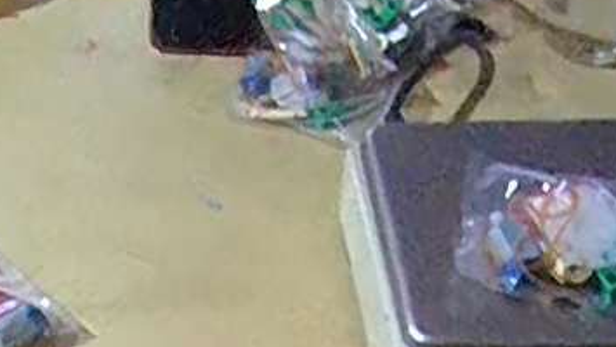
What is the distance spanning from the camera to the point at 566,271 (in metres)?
0.445

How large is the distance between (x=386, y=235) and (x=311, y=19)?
0.736 feet

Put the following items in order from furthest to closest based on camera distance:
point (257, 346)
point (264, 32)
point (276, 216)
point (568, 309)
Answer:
1. point (264, 32)
2. point (276, 216)
3. point (257, 346)
4. point (568, 309)

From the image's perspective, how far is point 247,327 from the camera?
51.3 centimetres

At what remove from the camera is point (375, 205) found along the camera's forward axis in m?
0.500

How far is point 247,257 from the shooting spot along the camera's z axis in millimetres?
551

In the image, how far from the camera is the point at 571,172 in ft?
1.555

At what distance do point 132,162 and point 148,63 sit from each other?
0.353 ft

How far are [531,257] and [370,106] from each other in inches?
8.42

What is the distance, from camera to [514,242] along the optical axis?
449 millimetres

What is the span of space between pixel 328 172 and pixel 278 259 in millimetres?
73

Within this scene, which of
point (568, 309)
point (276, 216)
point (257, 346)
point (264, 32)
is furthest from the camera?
point (264, 32)

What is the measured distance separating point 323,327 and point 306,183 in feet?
0.360

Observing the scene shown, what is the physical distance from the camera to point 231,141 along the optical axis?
2.030 feet

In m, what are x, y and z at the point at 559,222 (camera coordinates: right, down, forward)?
(0.115, 0.022, 0.449)

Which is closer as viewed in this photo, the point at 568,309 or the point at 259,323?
the point at 568,309

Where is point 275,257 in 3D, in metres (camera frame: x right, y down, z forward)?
(-0.019, 0.047, 0.551)

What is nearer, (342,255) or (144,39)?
(342,255)

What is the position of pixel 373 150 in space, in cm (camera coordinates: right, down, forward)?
(3.5, -1.2, 51.8)

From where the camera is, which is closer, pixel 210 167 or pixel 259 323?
pixel 259 323

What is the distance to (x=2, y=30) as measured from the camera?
680mm

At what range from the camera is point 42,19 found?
696mm

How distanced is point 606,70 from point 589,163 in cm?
27.6
